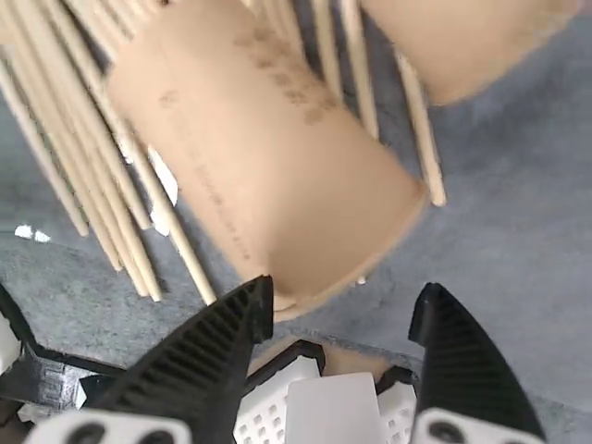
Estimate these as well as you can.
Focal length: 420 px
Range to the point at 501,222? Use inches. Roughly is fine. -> 8 inches.
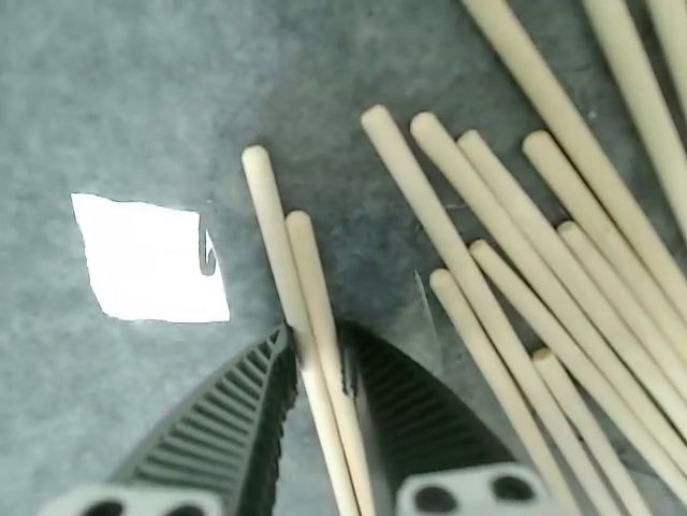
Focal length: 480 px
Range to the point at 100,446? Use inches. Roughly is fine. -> 5 inches.
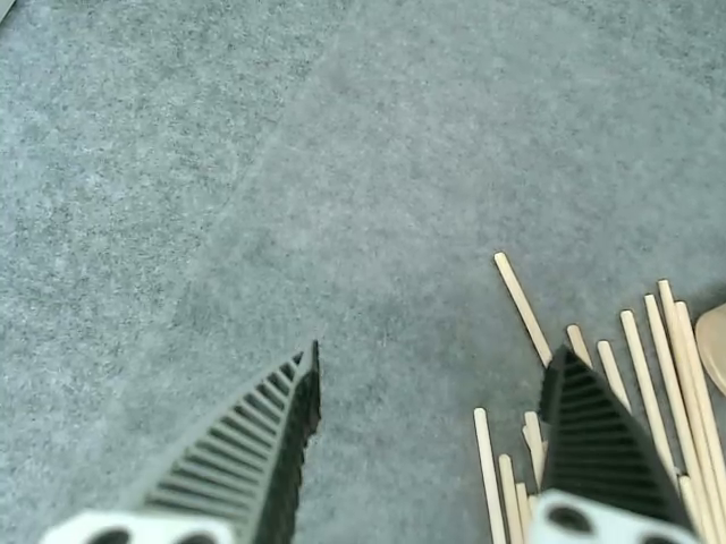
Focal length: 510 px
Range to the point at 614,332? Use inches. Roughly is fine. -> 11 inches.
